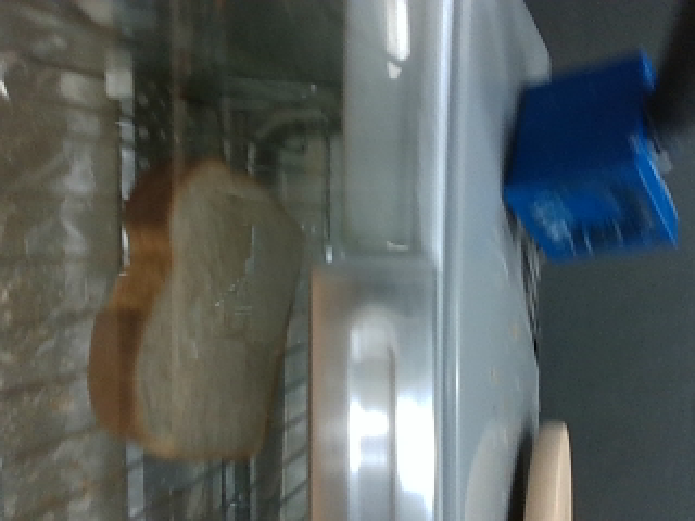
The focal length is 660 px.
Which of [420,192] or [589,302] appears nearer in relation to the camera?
[420,192]

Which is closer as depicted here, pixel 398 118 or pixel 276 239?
pixel 398 118

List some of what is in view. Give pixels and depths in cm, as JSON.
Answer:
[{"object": "toast", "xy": [200, 315], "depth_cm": 22.9}, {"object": "blue block", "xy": [583, 157], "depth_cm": 19.4}]

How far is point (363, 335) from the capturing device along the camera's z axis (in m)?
0.107

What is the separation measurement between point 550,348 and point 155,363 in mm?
326

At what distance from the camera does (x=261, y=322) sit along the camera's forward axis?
0.266m

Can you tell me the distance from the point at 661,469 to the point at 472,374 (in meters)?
0.327

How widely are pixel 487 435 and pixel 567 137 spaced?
93 mm

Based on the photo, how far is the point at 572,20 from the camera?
0.451 metres

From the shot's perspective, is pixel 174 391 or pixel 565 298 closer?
pixel 174 391

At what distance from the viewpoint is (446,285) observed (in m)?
0.157

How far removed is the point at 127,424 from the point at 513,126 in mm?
153

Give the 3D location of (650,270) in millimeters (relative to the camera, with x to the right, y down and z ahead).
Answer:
(191, 8, 435)

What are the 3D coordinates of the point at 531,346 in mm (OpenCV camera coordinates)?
(73, 37, 280)

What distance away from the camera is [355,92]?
150mm

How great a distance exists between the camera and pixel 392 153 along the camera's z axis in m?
0.151

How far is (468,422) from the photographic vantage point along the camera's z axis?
173 millimetres

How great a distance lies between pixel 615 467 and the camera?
17.67 inches
